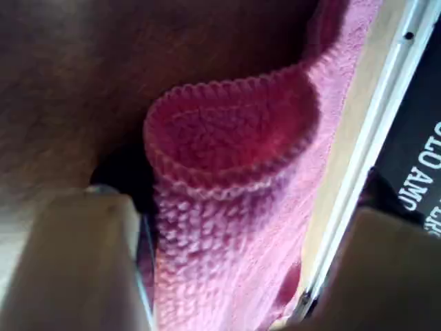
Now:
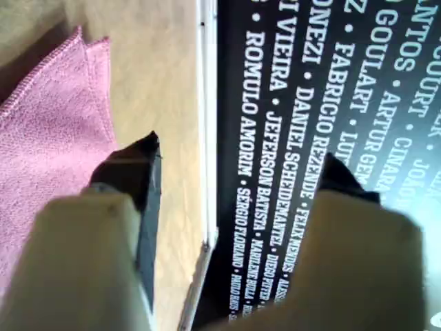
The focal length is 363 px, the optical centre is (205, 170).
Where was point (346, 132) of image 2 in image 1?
out of view
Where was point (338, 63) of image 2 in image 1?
out of view
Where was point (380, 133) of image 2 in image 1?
out of view
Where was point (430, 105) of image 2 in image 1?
out of view
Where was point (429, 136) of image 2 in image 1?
out of view
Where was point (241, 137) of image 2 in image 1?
[402, 191]
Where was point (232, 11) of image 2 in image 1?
out of view
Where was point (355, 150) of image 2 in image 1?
out of view
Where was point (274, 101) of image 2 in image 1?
out of view
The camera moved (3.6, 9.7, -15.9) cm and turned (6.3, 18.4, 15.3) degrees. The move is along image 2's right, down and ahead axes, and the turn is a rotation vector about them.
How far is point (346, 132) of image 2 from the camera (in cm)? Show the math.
In image 1: out of view, so can't triangulate
Depth by eye: about 62.7 cm
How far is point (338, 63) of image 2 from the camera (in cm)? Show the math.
In image 1: out of view, so can't triangulate
Depth by eye: about 54.7 cm
